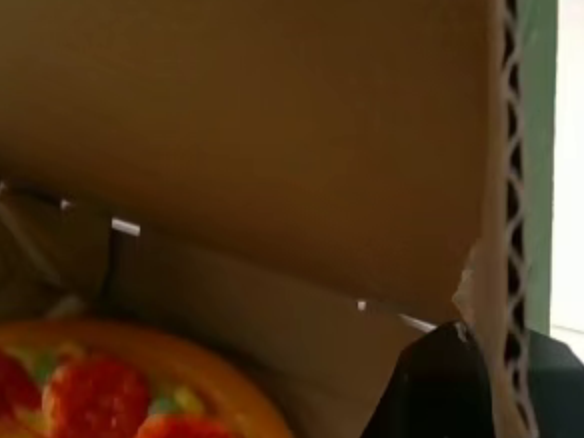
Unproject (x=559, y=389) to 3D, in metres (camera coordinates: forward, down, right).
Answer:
(0.069, 0.016, 0.025)

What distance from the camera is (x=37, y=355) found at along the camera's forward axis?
0.277 metres

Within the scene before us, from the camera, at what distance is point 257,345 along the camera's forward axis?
27.4cm

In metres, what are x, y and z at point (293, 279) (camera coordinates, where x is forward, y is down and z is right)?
(0.252, 0.019, 0.001)

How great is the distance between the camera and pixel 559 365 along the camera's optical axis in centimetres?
7.3

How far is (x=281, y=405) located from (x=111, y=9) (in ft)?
0.572

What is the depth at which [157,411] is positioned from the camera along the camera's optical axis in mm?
253

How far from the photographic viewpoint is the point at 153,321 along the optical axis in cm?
29.8

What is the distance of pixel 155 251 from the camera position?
28.3 cm

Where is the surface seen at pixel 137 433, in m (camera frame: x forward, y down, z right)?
(0.248, 0.066, -0.047)

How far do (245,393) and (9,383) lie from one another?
78 mm

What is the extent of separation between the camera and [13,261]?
0.313m

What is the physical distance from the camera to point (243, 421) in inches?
9.73

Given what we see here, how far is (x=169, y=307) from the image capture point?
29.1 centimetres
